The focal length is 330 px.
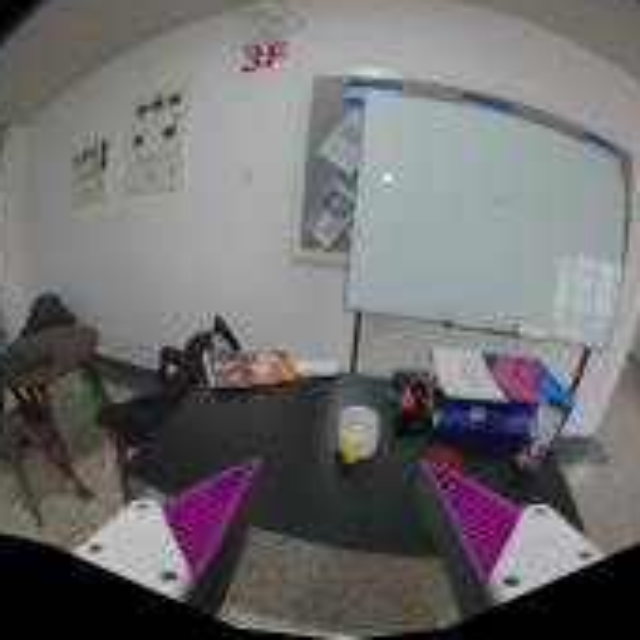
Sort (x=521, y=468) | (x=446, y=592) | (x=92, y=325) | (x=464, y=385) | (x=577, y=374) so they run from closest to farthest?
(x=521, y=468), (x=464, y=385), (x=446, y=592), (x=577, y=374), (x=92, y=325)

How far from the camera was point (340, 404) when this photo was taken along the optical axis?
0.867 metres

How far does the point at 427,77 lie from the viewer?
1.235 metres

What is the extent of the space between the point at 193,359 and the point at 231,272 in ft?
2.497

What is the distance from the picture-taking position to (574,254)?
1011mm

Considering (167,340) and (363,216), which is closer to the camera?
(363,216)

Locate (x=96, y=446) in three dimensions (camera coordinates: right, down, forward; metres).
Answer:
(-1.436, 0.755, 1.593)

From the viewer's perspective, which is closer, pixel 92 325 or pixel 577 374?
pixel 577 374

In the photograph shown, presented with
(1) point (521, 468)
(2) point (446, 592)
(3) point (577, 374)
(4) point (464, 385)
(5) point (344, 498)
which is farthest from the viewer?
(3) point (577, 374)

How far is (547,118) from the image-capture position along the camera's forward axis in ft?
3.691

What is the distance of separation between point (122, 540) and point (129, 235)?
7.640ft

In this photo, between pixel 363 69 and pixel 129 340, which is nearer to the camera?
pixel 363 69

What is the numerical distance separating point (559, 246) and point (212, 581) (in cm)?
141.2

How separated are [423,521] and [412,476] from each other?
12.3 centimetres

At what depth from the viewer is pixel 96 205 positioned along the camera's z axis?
6.264ft

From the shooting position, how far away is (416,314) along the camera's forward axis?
1.228 metres

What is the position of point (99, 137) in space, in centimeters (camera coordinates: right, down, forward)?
(-167.3, -139.3, 171.2)

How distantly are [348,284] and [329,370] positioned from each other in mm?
404

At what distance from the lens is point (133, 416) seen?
1.010m

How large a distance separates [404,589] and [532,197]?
1.629 meters

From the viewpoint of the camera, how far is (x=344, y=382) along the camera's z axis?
982 millimetres

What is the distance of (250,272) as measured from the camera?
5.975 ft

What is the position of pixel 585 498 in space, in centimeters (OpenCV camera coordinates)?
(157.0, 104.5, 123.1)
